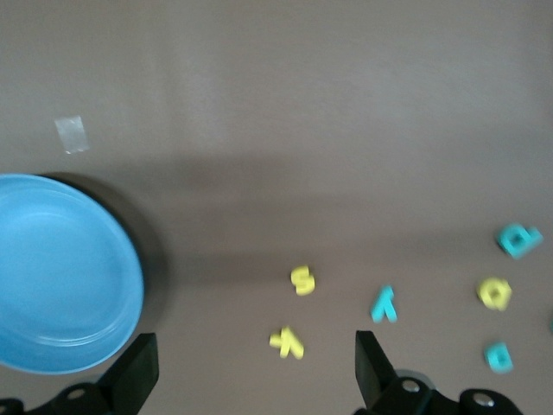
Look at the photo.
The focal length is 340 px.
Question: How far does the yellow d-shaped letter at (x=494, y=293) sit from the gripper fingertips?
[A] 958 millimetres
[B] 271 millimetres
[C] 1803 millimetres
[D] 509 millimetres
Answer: [B] 271 millimetres

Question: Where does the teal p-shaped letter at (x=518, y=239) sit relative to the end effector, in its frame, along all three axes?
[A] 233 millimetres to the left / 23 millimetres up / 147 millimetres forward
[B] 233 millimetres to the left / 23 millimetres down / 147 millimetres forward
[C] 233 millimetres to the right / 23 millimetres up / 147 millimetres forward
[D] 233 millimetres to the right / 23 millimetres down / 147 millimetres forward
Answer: [C] 233 millimetres to the right / 23 millimetres up / 147 millimetres forward

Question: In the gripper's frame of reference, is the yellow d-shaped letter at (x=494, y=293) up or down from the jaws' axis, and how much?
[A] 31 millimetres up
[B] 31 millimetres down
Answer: [B] 31 millimetres down

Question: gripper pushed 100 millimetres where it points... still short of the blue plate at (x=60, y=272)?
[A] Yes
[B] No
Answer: [A] Yes

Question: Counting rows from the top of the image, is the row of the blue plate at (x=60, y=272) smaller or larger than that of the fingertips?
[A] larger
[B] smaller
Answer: [B] smaller

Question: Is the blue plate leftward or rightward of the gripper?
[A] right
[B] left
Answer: [B] left

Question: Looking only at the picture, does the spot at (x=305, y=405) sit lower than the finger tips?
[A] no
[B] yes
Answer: [B] yes

